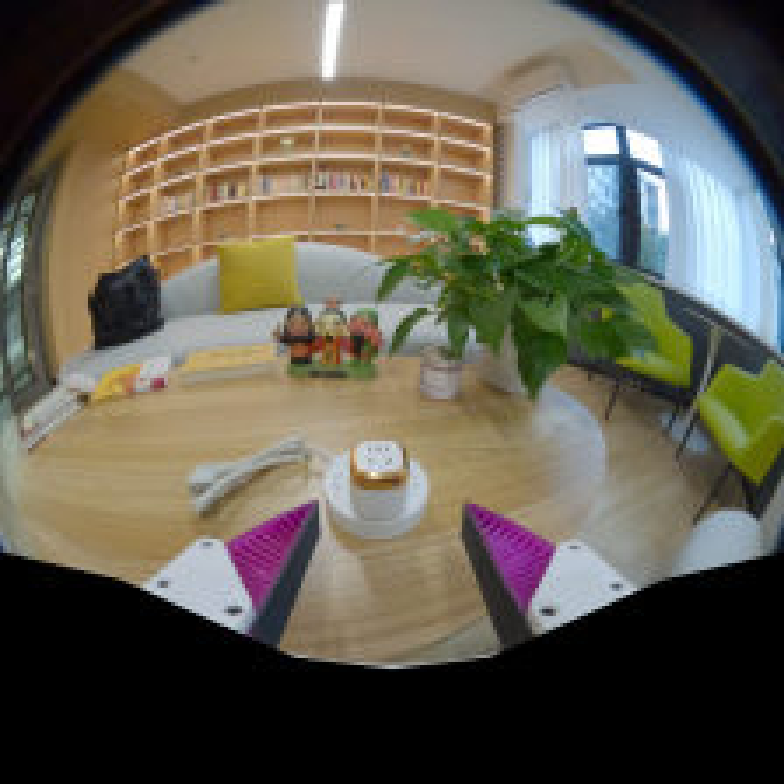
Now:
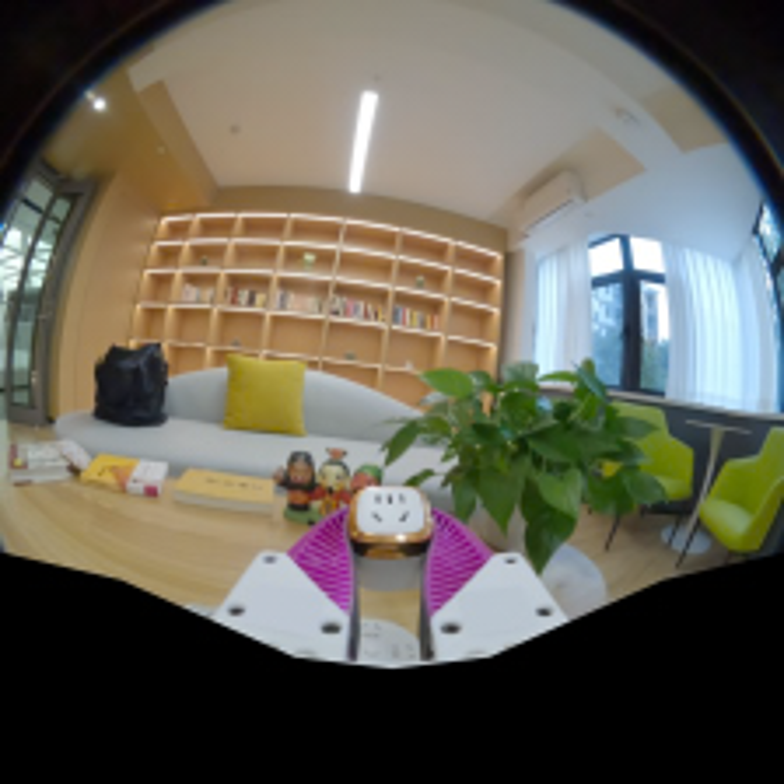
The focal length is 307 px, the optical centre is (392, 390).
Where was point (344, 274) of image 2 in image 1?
[326, 151]
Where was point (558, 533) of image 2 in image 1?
[550, 361]
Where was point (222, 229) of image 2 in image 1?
[192, 138]
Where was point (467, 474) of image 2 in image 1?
[458, 309]
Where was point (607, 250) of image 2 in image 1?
[602, 134]
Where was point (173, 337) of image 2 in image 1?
[158, 249]
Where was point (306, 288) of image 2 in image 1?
[287, 170]
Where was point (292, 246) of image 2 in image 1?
[267, 135]
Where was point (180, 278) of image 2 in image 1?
[156, 194]
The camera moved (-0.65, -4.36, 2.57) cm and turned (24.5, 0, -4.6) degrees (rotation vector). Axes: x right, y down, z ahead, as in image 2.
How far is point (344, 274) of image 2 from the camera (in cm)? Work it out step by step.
Match in image 1: (326, 151)
Lens distortion: too large to triangulate
Estimated depth ≈ 281.9 cm
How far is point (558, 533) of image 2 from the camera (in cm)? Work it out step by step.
Match in image 1: (550, 361)
Lens distortion: too large to triangulate
Estimated depth ≈ 28.2 cm
